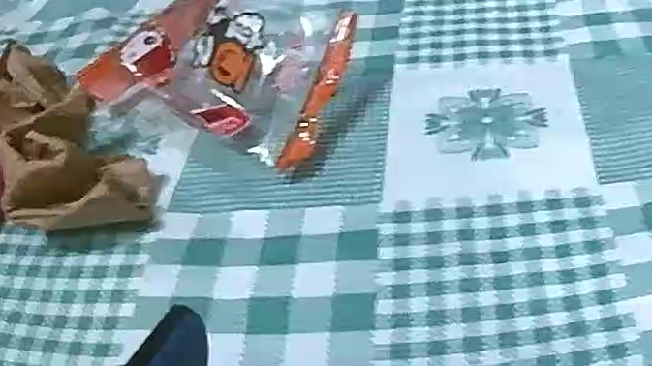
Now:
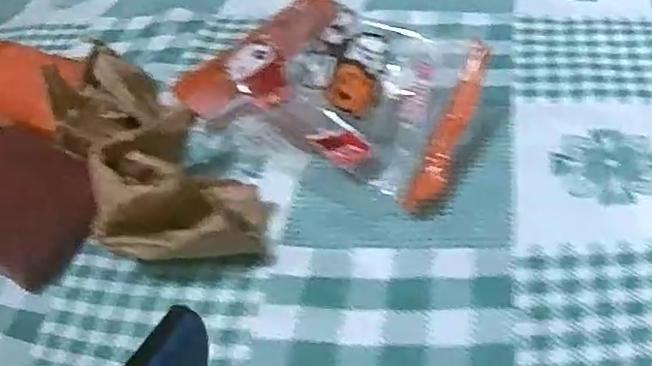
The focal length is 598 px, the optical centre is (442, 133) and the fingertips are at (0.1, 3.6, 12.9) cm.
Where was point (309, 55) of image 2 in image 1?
[196, 38]
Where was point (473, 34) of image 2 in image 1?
[358, 8]
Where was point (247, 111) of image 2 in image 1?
[145, 95]
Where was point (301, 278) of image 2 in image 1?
[184, 240]
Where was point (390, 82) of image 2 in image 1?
[267, 56]
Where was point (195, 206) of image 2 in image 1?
[86, 178]
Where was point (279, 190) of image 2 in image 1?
[170, 163]
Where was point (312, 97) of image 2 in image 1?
[201, 76]
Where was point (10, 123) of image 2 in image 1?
out of view
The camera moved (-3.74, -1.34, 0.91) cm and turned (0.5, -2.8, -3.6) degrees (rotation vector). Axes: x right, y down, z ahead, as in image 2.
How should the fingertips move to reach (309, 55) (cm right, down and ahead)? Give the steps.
Same point in image 1: (196, 38)
Lens distortion: too large to triangulate
Depth by eye ≈ 22.8 cm
Right of the camera ≈ -5.2 cm
Down from the camera ≈ -3.1 cm
Offset = (right, down, depth) - fingertips = (-5.2, -3.1, 22.8) - (0.1, 3.6, 12.9) = (-5.3, -6.7, 9.9) cm
Between the fingers? no
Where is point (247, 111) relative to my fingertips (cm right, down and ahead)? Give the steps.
Same point in image 1: (145, 95)
Lens distortion: too large to triangulate
Depth by eye ≈ 23.3 cm
Right of the camera ≈ -7.9 cm
Down from the camera ≈ -0.9 cm
Offset = (right, down, depth) - fingertips = (-7.9, -0.9, 23.3) - (0.1, 3.6, 12.9) = (-8.0, -4.5, 10.4) cm
Between the fingers? no
